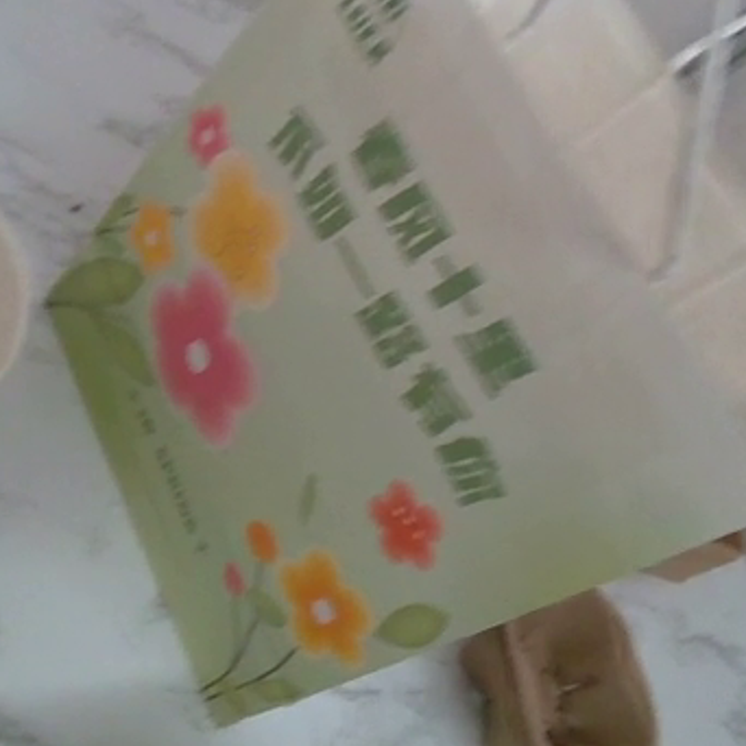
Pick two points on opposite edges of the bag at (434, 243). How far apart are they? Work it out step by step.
True size ≈ 28.5 cm
Endpoints: (77, 381), (708, 138)
Size in pixels = sqrt((708 - 77)^2 + (381 - 138)^2) = 676 px
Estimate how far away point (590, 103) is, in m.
0.318
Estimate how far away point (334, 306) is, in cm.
27.3
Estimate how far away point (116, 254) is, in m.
0.359
